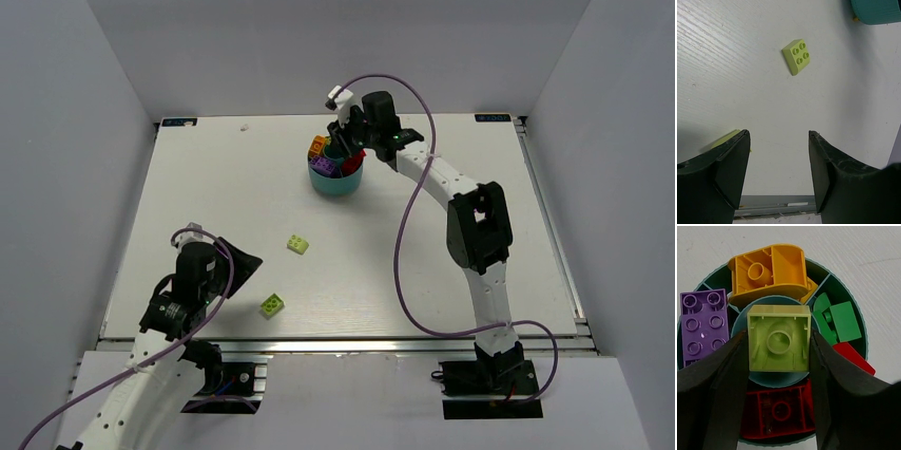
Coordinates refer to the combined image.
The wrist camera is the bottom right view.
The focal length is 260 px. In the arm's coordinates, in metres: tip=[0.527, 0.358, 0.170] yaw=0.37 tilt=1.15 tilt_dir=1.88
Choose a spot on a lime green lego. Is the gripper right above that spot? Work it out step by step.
Lime green lego: pixel (778, 337)
Where the gripper would land: (779, 335)
Offset right in the image ≈ -0.002 m
Offset up in the image ≈ -0.002 m
Image right, in the arm's axes = (cos(yaw), sin(yaw)) = (cos(0.37), sin(0.37)) = (0.932, 0.362)
Image up, in the arm's axes = (-sin(yaw), cos(yaw)) = (-0.362, 0.932)
Move = offset right × image right + offset up × image up = -0.002 × (0.932, 0.362) + (-0.002) × (-0.362, 0.932) = (-0.001, -0.003) m
New position = tip + move = (0.527, 0.358) + (-0.001, -0.003) = (0.526, 0.355) m
Distance to move = √((-0.001)² + (-0.003)²) = 0.003 m
Lined up (within 0.02 m)? 0.003 < 0.02, so yes
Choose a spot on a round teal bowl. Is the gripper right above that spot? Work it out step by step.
Round teal bowl: pixel (771, 442)
Where the gripper would land: (779, 335)
Offset right in the image ≈ 0.000 m
Offset up in the image ≈ -0.069 m
Image right, in the arm's axes = (cos(yaw), sin(yaw)) = (cos(0.37), sin(0.37)) = (0.932, 0.362)
Image up, in the arm's axes = (-sin(yaw), cos(yaw)) = (-0.362, 0.932)
Move = offset right × image right + offset up × image up = 0.000 × (0.932, 0.362) + (-0.069) × (-0.362, 0.932) = (0.025, -0.064) m
New position = tip + move = (0.527, 0.358) + (0.025, -0.064) = (0.552, 0.294) m
Distance to move = √(0.025² + (-0.064)²) = 0.069 m
Lined up (within 0.02 m)? 0.069 ≥ 0.02, so no
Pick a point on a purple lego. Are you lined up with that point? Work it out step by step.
Purple lego: pixel (703, 322)
Where the gripper would land: (779, 335)
Offset right in the image ≈ -0.050 m
Offset up in the image ≈ 0.012 m
Image right, in the arm's axes = (cos(yaw), sin(yaw)) = (cos(0.37), sin(0.37)) = (0.932, 0.362)
Image up, in the arm's axes = (-sin(yaw), cos(yaw)) = (-0.362, 0.932)
Move = offset right × image right + offset up × image up = -0.050 × (0.932, 0.362) + 0.012 × (-0.362, 0.932) = (-0.051, -0.007) m
New position = tip + move = (0.527, 0.358) + (-0.051, -0.007) = (0.476, 0.351) m
Distance to move = √((-0.051)² + (-0.007)²) = 0.051 m
Lined up (within 0.02 m)? 0.051 ≥ 0.02, so no
